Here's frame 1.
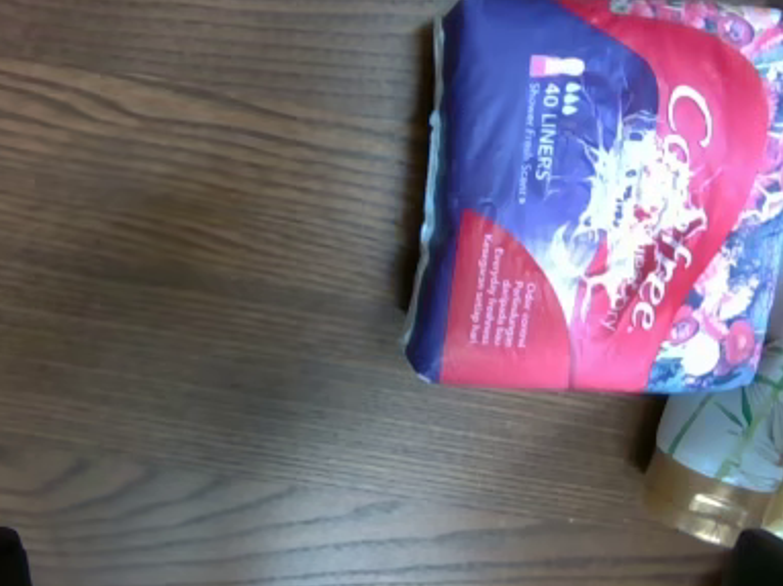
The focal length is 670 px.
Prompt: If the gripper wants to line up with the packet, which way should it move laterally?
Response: right

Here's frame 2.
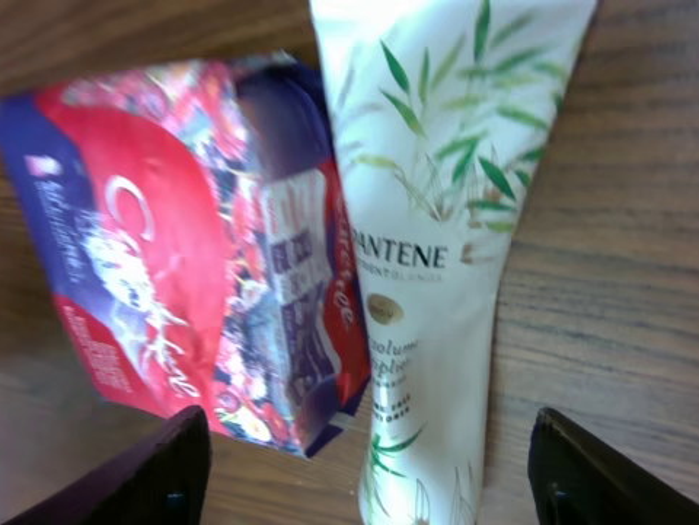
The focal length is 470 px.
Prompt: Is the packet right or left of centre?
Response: left

